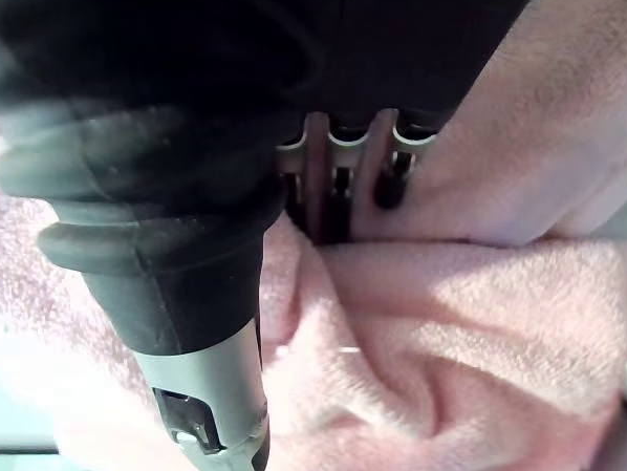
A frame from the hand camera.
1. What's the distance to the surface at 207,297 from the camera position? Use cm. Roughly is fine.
Approx. 6cm.
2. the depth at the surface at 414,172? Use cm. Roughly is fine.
Approx. 12cm.
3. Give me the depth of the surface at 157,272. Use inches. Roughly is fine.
Approx. 2in.
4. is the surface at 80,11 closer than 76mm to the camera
Yes.
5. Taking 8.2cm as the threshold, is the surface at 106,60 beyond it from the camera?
No.
